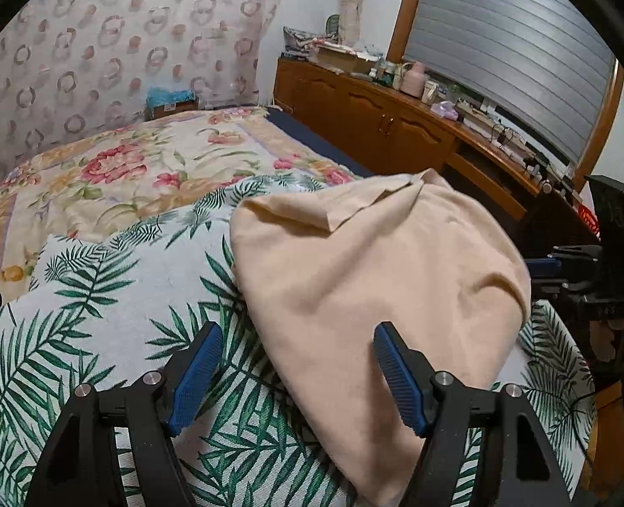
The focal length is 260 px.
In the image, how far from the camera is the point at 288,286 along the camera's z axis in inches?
4.92

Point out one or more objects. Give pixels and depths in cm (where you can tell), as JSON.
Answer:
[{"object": "palm-leaf cloth", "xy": [105, 315], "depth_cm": 12.1}, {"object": "wooden dresser", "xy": [389, 116], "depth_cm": 126.5}, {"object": "floral bedspread", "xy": [127, 176], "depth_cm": 63.0}, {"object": "beige garment", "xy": [372, 273], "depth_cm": 14.3}, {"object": "patterned headboard", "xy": [105, 49]}]

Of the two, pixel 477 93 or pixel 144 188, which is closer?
pixel 144 188

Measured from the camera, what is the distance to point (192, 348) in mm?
88

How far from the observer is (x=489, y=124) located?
1.148 m

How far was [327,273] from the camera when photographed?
13.1 cm

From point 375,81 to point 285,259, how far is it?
5.799 ft

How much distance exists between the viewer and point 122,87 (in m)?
1.095

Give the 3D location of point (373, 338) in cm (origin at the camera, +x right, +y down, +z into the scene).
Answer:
(3.0, 4.1, 12.1)

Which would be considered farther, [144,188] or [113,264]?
[144,188]

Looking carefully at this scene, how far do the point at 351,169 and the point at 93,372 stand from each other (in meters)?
0.930

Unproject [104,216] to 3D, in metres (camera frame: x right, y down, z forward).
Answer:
(-0.511, -0.099, 0.495)

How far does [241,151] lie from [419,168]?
913 millimetres

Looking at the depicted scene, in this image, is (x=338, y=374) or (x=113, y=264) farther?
(x=113, y=264)

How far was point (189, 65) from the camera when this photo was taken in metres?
1.306

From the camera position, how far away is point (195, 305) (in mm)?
144

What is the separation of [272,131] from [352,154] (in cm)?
69.2

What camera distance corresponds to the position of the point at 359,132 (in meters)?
1.450
